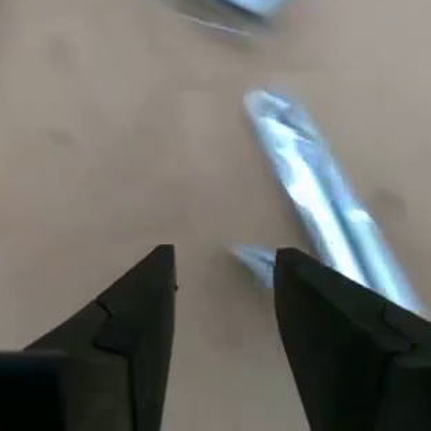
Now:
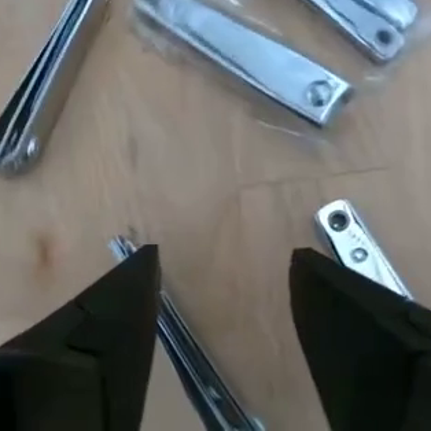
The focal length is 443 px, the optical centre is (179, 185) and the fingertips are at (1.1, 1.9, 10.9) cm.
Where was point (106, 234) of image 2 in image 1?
[33, 143]
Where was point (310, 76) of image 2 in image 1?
out of view
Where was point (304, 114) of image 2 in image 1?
[241, 6]
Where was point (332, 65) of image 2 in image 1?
out of view
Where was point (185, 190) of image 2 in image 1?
[117, 92]
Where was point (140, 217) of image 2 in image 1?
[69, 123]
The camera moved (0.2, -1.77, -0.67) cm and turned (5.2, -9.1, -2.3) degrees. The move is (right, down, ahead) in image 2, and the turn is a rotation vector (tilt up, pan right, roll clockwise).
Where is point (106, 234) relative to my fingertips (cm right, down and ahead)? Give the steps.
In image 1: (33, 143)
Lens distortion: small
Corrected for the turn = (33, 143) rotated by (-5.2, 9.1, 2.3) degrees = (109, 180)
Shift in y = 180 - 234 = -54 px
Pixels from centre = 180 - 185 = -5 px
Depth = (focal length * move down - pixels from centre * move ahead) / shift = (443 * (-1.77) - (-5) * (-0.67)) / (-54) = (-784.11 - 3.35) / (-54) = -787.46 / (-54) = 14.6 cm
Right of the camera = (x - centre x) * depth / focal length = (106 - 179) * 14.6 / 443 = -2.4 cm
Down from the camera = (y - centre y) * depth / focal length = (234 - 185) * 14.6 / 443 = 1.6 cm
Offset = (right, down, depth) - fingertips = (-2.4, 1.6, 14.6) - (1.1, 1.9, 10.9) = (-3.5, -0.3, 3.7) cm
Between the fingers? no
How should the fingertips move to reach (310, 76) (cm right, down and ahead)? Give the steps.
In image 1: out of view, so can't triangulate
Depth ~ 13.5 cm
Right of the camera = (x - centre x) * depth / focal length = (310 - 179) * 13.5 / 443 = 4.0 cm
Down from the camera = (y - centre y) * depth / focal length = (76 - 185) * 13.5 / 443 = -3.3 cm
Offset = (right, down, depth) - fingertips = (4.0, -3.3, 13.5) - (1.1, 1.9, 10.9) = (2.9, -5.2, 2.6) cm
Between the fingers? no
